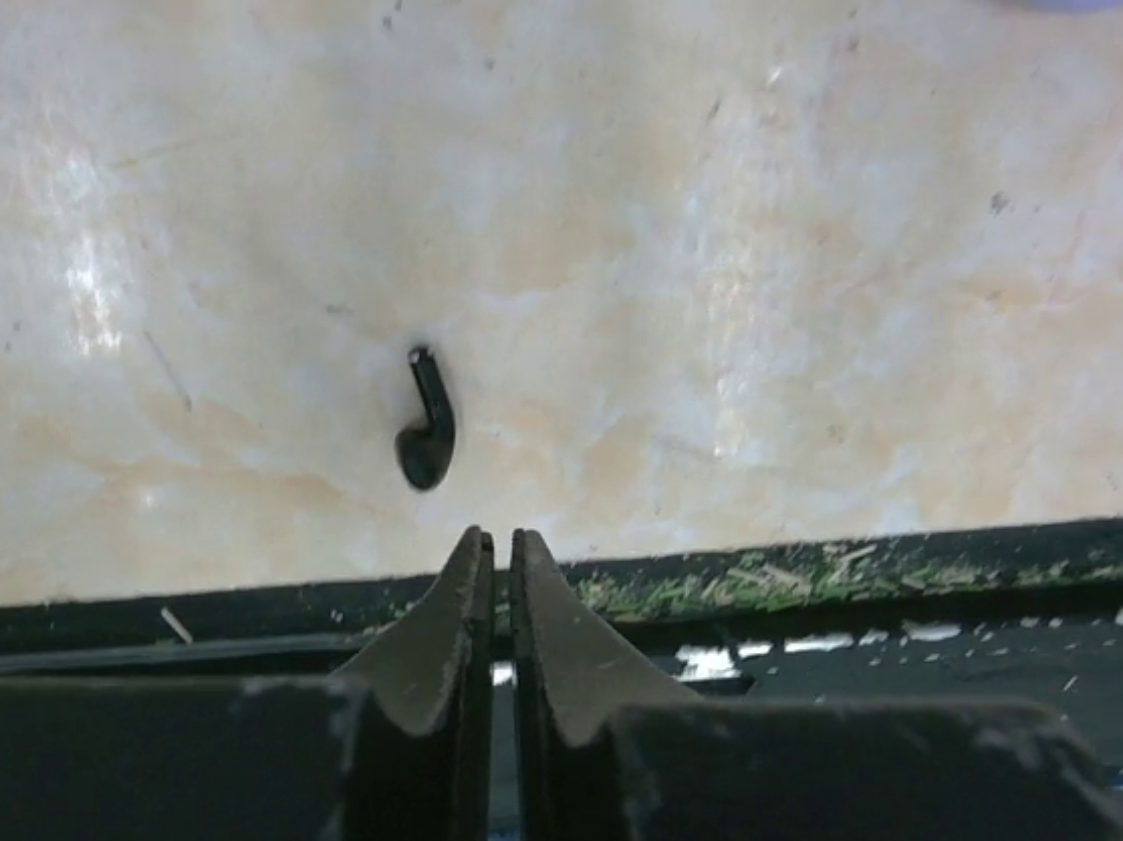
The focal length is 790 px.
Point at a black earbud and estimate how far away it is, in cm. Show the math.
Position in the image: (422, 444)
Opposite edges: (425, 347), (425, 489)
Span in the image = 489 - 347 = 142 px
Physical span ≈ 3.5 cm
Depth = focal length * physical span / span in the image = 790 * 3.5 / 142 = 19.5 cm
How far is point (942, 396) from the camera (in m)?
0.195
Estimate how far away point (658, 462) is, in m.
0.196
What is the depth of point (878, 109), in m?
0.167
